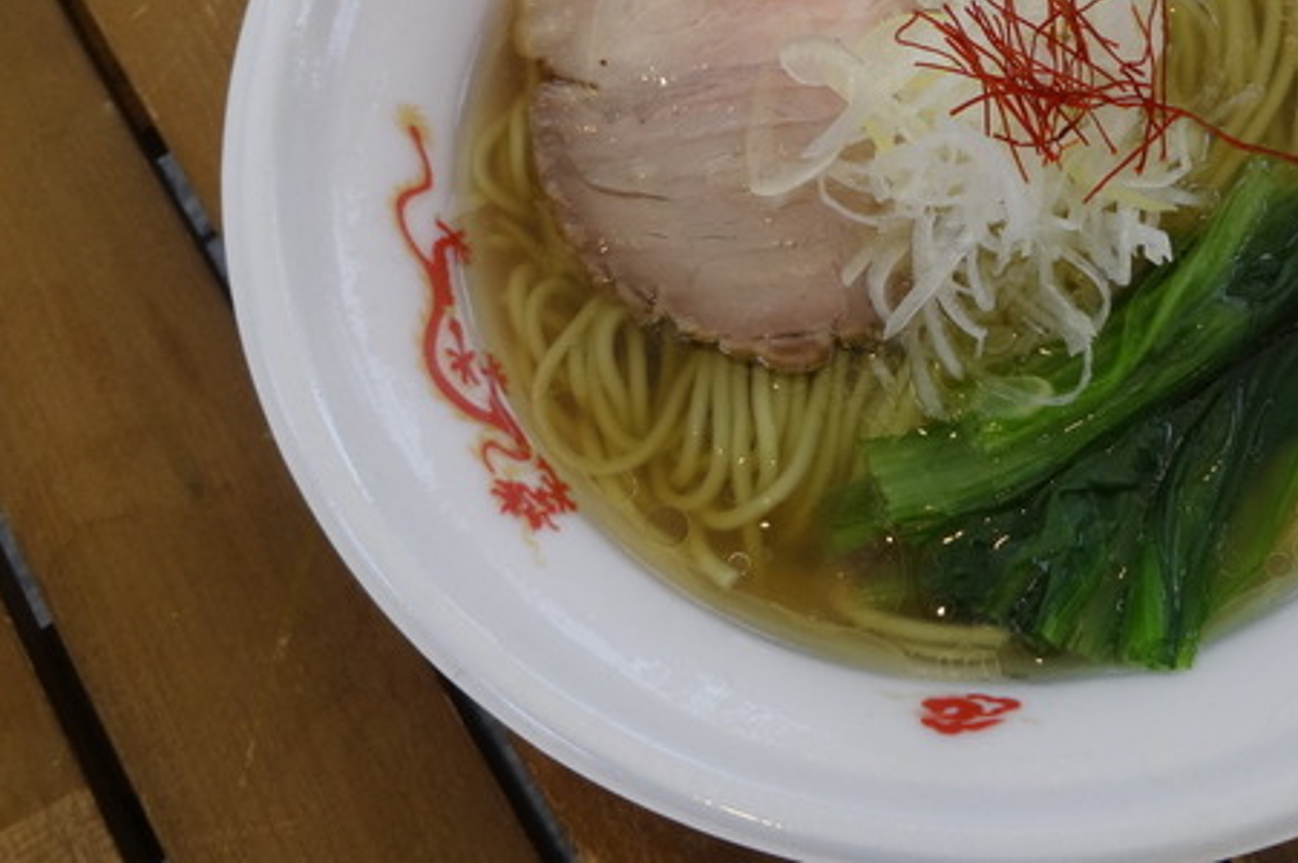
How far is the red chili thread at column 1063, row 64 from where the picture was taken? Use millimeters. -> 290
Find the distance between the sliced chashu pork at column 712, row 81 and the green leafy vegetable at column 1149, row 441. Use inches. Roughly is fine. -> 4
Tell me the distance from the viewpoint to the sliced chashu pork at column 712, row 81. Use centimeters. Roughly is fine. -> 30
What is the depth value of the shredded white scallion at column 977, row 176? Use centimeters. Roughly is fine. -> 28
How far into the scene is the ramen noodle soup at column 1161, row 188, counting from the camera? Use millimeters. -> 291
